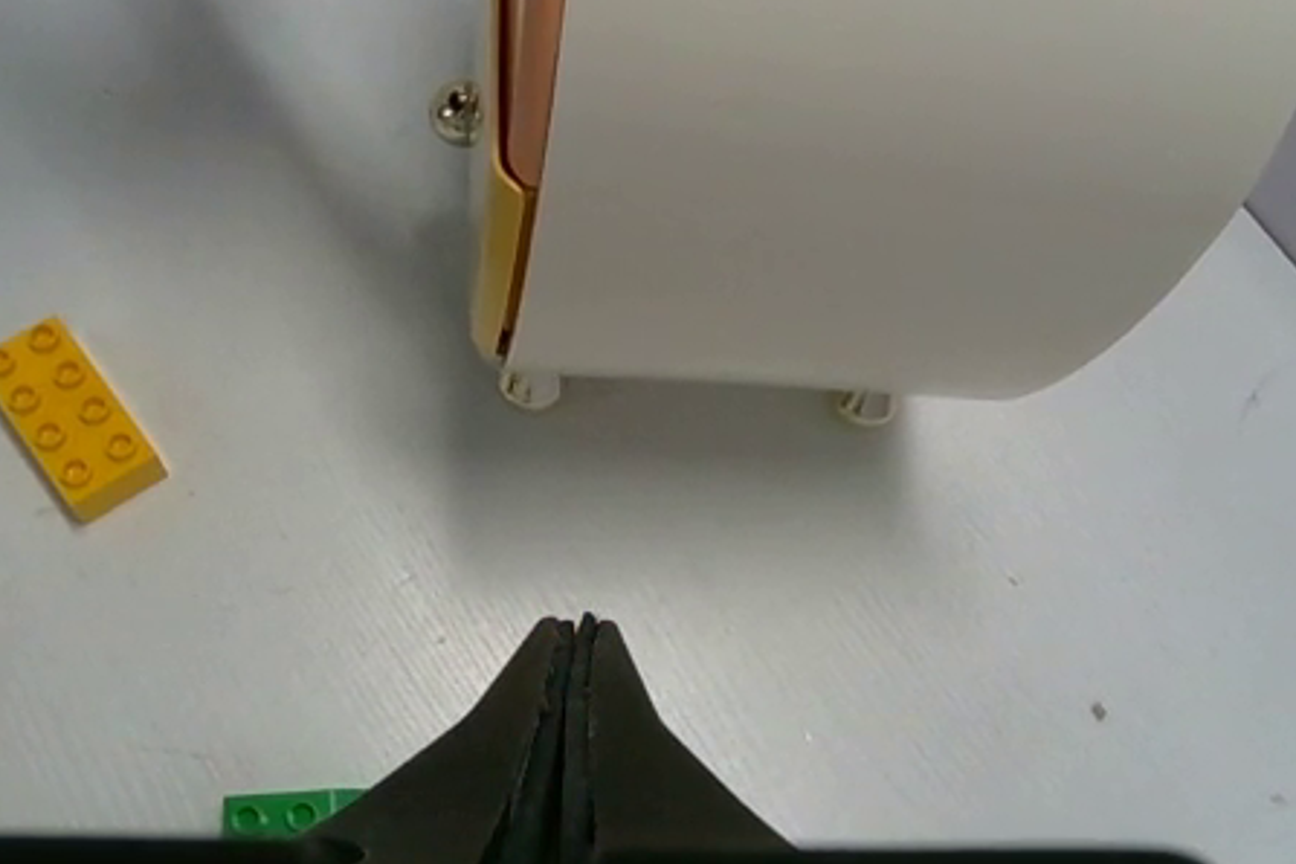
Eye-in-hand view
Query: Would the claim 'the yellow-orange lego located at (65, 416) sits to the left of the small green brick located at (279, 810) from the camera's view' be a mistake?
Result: No
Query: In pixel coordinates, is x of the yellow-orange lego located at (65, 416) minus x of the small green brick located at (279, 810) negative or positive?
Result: Negative
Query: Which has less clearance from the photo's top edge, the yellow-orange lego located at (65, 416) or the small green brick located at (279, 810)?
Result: The yellow-orange lego
